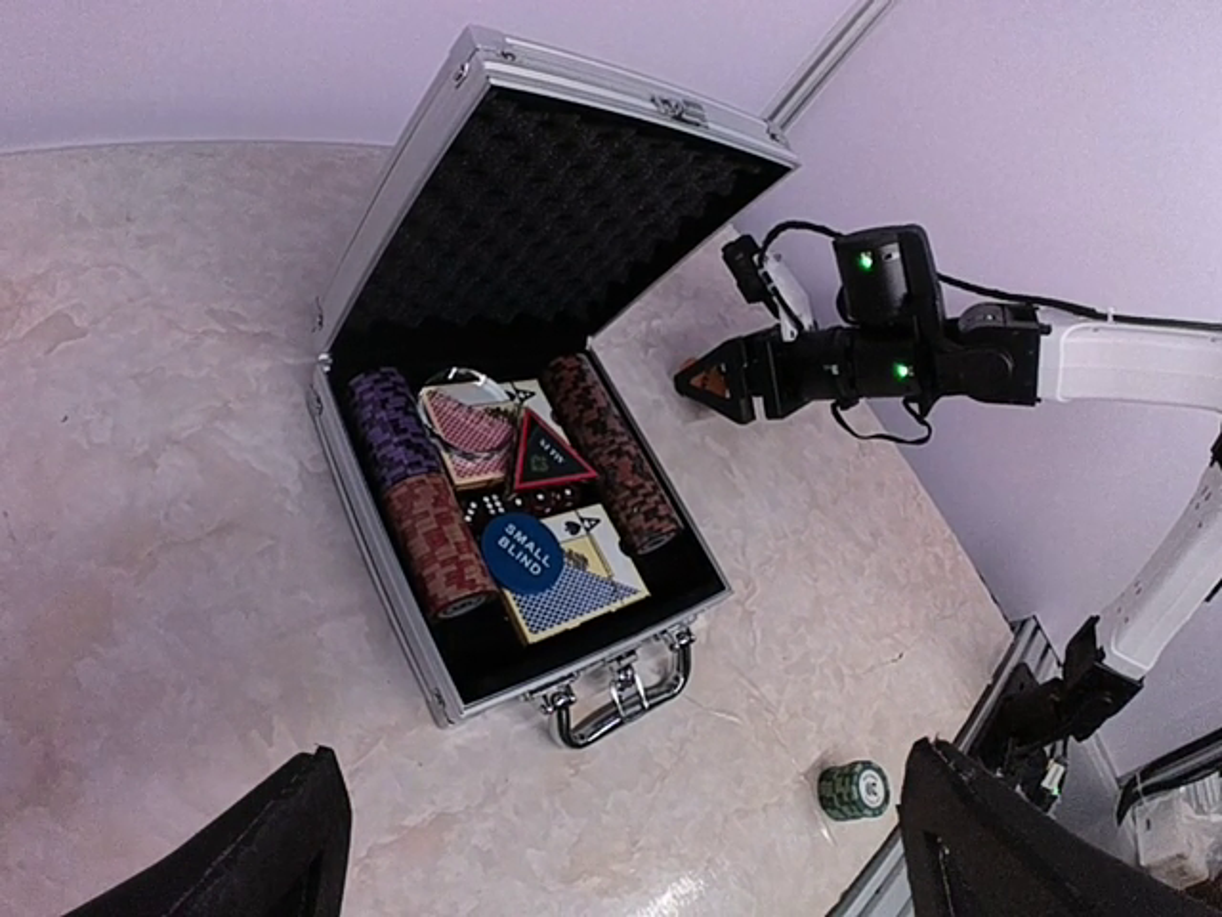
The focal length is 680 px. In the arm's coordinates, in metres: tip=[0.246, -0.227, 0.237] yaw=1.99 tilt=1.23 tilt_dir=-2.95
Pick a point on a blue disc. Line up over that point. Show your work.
Blue disc: at (524, 554)
Going straight down, the gripper lands at: (348, 869)
Error right in the image ~ 0.064 m
Error up in the image ~ 0.172 m
Image right, in the arm's axes = (cos(yaw), sin(yaw)) = (cos(1.99), sin(1.99)) = (-0.407, 0.913)
Image up, in the arm's axes = (-sin(yaw), cos(yaw)) = (-0.913, -0.407)
Move = error right * image right + error up * image up = 0.064 * (-0.407, 0.913) + 0.172 * (-0.913, -0.407) = (-0.183, -0.012) m
New position = tip + move = (0.246, -0.227) + (-0.183, -0.012) = (0.063, -0.239) m
Distance to move = sqrt((-0.183)**2 + (-0.012)**2) = 0.183 m
Already lined up (within 0.02 m)? 0.183 >= 0.02, so no
